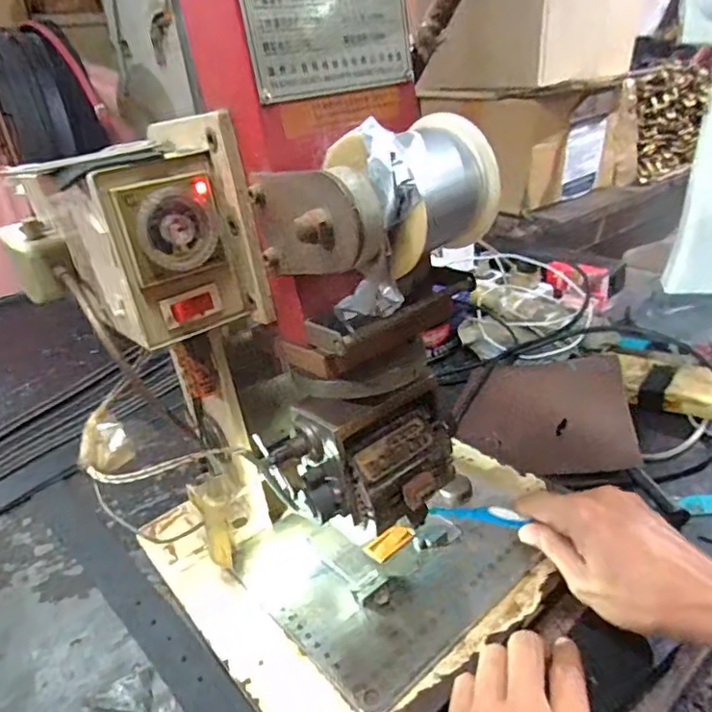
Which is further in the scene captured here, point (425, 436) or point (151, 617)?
point (151, 617)

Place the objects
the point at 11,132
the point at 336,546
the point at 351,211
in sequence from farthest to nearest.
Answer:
the point at 11,132, the point at 336,546, the point at 351,211

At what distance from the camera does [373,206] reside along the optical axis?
0.23 meters

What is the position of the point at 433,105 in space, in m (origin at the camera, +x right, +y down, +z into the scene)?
(0.175, -0.567, 1.246)

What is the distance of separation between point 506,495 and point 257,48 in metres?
0.35

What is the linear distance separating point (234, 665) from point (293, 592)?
59 millimetres

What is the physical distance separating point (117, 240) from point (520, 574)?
1.028 ft

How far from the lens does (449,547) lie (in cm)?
39.4

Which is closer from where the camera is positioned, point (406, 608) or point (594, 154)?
point (406, 608)

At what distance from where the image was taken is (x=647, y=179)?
1.16m

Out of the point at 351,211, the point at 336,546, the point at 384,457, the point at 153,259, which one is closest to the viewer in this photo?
the point at 351,211

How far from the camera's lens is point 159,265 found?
0.27m

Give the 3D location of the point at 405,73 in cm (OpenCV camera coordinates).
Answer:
(2.6, -14.9, 29.2)

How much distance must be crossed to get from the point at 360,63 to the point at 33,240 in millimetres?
218

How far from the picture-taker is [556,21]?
111.8cm

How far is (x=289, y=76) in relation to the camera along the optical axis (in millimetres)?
251

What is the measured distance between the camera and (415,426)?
356 millimetres

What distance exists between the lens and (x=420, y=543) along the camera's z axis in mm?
404

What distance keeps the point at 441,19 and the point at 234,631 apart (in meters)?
0.40

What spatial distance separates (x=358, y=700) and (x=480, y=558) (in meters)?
0.12

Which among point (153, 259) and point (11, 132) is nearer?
point (153, 259)

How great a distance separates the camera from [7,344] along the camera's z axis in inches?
34.76

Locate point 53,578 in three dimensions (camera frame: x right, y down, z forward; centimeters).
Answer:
(-26.4, 19.5, 48.2)
